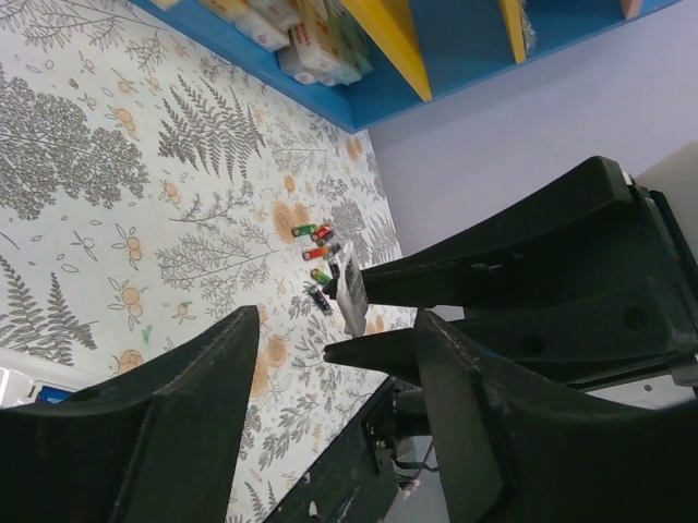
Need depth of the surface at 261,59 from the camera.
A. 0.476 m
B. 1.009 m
A. 0.476 m
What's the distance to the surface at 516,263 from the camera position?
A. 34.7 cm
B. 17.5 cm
B. 17.5 cm
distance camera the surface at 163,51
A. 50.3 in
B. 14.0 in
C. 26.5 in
B. 14.0 in
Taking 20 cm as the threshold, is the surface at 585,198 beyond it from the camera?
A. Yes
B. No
B. No
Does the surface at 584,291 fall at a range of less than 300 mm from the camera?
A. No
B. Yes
B. Yes
